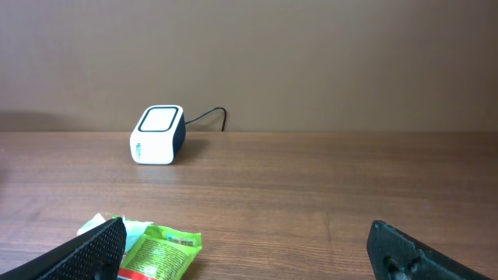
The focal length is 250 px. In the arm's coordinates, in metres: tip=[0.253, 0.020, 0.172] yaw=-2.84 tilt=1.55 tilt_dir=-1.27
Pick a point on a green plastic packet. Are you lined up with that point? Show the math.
Green plastic packet: at (165, 250)
Spot straight below the gripper: below the image
Error right in the image ≈ -0.094 m
Error up in the image ≈ 0.120 m
Image right, in the arm's axes = (cos(yaw), sin(yaw)) = (cos(-2.84), sin(-2.84)) = (-0.955, -0.297)
Image up, in the arm's axes = (-sin(yaw), cos(yaw)) = (0.297, -0.955)
Move = error right * image right + error up * image up = -0.094 * (-0.955, -0.297) + 0.120 * (0.297, -0.955) = (0.125, -0.087) m
New position = tip + move = (0.253, 0.020) + (0.125, -0.087) = (0.378, -0.067) m
Distance to move = sqrt(0.125^2 + (-0.087)^2) = 0.152 m
Lined up (within 0.02 m)? 0.152 >= 0.02, so no
